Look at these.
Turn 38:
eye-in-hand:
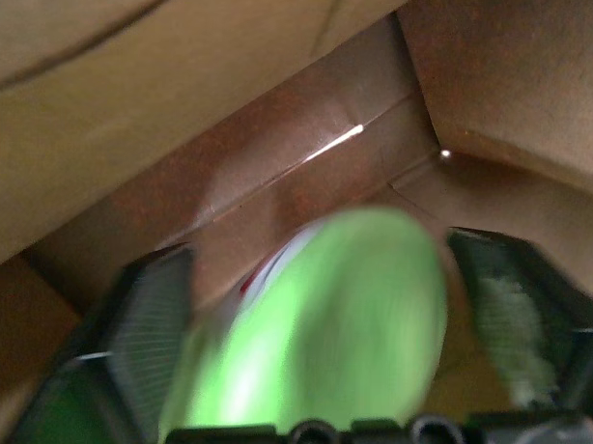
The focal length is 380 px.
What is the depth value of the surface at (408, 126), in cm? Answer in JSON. {"value_cm": 21.9}
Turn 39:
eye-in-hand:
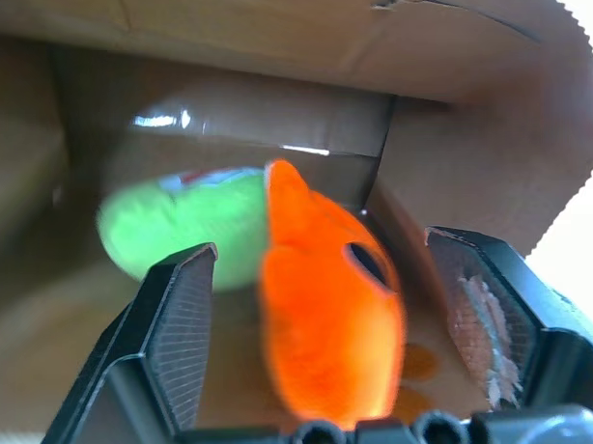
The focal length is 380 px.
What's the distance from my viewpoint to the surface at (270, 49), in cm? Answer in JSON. {"value_cm": 17.1}
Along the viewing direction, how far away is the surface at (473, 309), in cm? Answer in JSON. {"value_cm": 8.0}
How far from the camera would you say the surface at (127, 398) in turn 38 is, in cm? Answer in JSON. {"value_cm": 6.6}
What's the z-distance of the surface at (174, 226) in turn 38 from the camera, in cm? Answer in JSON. {"value_cm": 20.5}
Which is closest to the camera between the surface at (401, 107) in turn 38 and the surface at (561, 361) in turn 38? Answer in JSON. {"value": "surface at (561, 361) in turn 38"}
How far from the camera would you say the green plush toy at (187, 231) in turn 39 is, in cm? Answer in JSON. {"value_cm": 17.2}
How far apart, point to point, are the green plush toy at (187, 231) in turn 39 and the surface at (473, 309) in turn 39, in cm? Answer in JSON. {"value_cm": 12.7}
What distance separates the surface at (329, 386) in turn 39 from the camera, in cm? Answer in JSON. {"value_cm": 13.1}
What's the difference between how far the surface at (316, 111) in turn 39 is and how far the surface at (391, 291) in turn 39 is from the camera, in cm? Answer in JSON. {"value_cm": 12.7}
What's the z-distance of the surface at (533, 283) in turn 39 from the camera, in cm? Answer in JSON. {"value_cm": 6.9}
